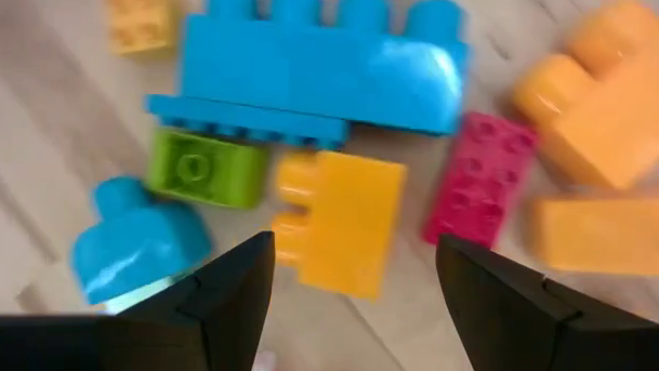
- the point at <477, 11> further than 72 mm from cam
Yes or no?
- Yes
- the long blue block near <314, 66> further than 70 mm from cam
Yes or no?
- Yes
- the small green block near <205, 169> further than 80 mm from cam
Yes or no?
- Yes
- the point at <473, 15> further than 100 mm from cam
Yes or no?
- Yes
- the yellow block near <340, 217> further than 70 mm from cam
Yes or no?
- Yes
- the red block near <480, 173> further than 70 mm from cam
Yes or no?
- Yes
